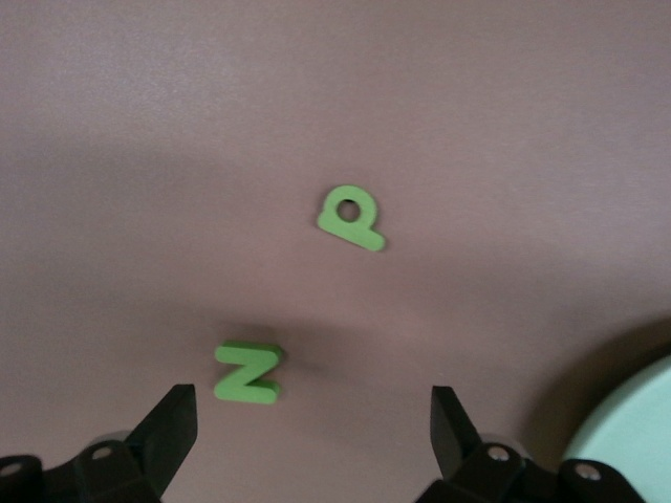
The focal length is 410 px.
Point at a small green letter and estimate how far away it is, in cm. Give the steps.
Position in the image: (358, 231)
Endpoints: (347, 239), (367, 193)
Apparent span = sqrt((367 - 347)^2 + (239 - 193)^2) = 50 px
True span ≈ 2.3 cm
Depth = focal length * true span / apparent span = 410 * 2.3 / 50 = 18.9 cm
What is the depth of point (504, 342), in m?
0.205
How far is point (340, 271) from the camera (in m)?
0.200
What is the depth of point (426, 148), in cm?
18.8
